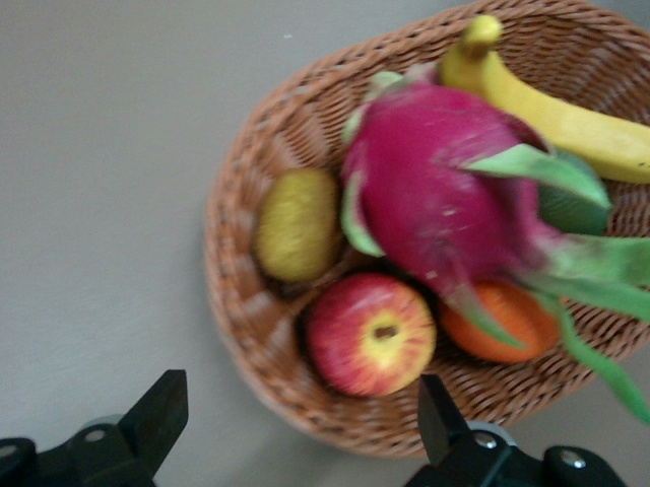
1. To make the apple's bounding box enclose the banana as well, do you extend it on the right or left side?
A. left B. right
B
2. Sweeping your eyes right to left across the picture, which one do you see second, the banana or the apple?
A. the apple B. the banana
A
